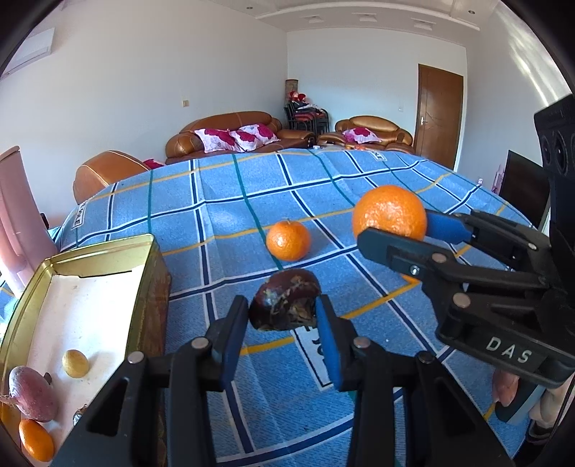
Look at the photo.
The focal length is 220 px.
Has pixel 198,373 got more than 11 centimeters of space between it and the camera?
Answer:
no
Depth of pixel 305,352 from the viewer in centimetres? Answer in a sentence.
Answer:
The range from the camera to pixel 305,352 is 14.8 centimeters.
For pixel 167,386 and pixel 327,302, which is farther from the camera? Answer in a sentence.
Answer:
Looking at pixel 167,386 and pixel 327,302, the one further back is pixel 327,302.
